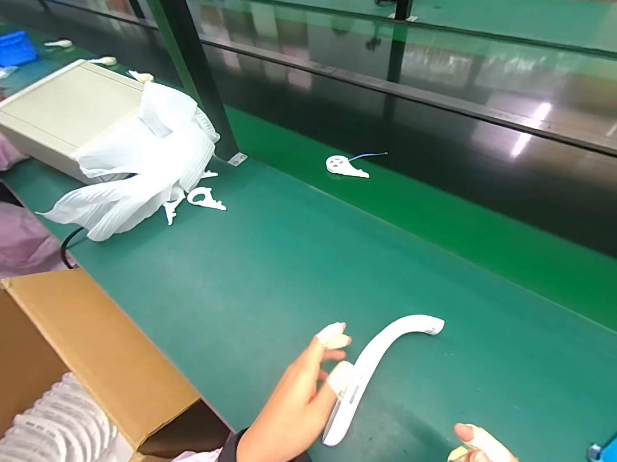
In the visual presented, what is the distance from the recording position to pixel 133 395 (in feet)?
1.205

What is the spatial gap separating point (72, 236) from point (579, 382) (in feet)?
2.724

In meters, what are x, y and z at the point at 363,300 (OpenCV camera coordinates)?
(0.087, 0.110, 0.446)

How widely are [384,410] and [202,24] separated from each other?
2.728m

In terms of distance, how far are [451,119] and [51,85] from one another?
6.057ft

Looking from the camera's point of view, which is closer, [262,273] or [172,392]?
[172,392]

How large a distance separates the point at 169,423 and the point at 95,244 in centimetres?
35.4

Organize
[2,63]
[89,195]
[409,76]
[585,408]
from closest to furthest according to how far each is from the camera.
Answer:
[585,408] → [89,195] → [2,63] → [409,76]

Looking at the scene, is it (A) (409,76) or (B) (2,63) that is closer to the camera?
(B) (2,63)

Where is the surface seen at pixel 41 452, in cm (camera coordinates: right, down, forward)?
(-52.1, 43.2, 55.4)

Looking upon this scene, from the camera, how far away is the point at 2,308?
1.595 ft

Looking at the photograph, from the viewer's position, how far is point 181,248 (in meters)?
0.526

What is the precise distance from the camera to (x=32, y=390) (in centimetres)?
61.4

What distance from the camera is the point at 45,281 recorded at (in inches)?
19.33

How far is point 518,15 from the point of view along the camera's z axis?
1049 mm

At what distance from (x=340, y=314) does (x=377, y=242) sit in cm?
13.9

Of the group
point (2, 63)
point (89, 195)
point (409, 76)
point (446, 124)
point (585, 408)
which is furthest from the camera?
point (446, 124)

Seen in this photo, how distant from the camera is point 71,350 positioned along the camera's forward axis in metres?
0.391

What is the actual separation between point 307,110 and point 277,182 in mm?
1335

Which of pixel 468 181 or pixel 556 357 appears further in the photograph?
pixel 468 181

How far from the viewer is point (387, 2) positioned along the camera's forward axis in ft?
3.549

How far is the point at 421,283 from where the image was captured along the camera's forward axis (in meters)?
0.448

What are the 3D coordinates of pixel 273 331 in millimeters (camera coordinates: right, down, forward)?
(-51, 147, 415)
